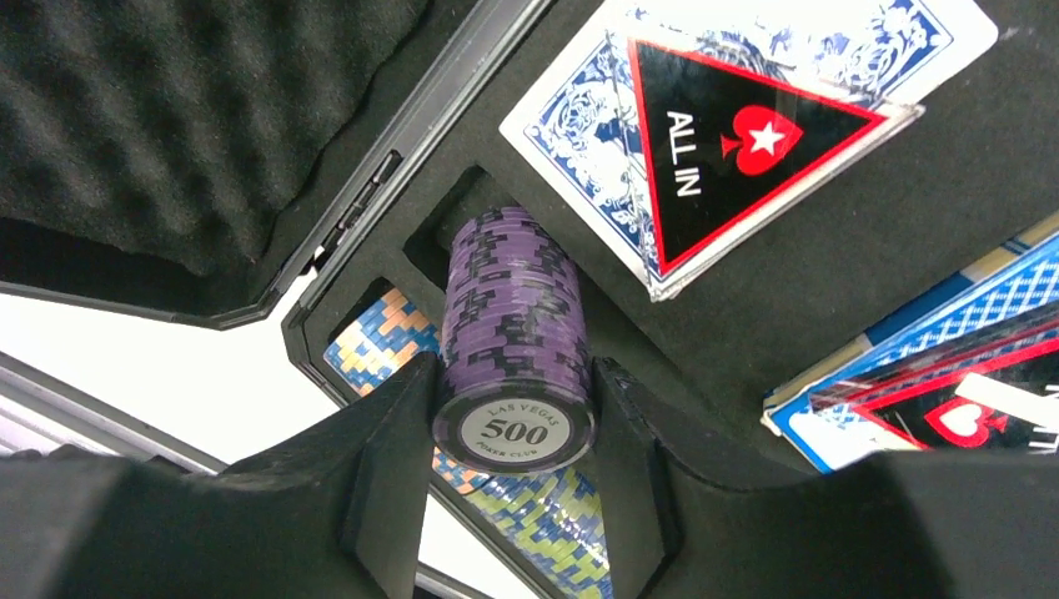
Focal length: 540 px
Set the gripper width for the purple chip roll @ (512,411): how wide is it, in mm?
37 mm
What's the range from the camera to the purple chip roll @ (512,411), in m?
0.126 m
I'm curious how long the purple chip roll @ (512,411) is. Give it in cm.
7.8 cm
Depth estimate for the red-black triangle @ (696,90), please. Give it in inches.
4.8 in
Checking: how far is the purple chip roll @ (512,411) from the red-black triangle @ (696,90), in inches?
3.3 in
